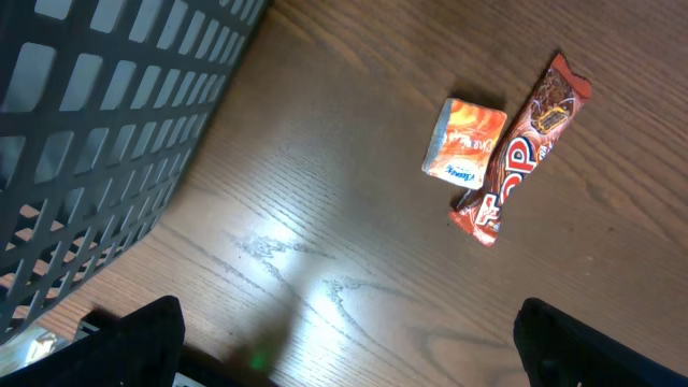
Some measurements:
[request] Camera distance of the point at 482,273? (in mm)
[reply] Somewhere near 372 millimetres.
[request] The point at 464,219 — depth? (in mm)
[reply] Estimated at 341 millimetres.
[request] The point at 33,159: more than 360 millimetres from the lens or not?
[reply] no
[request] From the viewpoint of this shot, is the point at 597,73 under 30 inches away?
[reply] yes
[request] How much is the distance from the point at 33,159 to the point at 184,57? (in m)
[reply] Around 0.11 metres, point to point.
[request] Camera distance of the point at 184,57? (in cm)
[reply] Estimated at 22 centimetres.
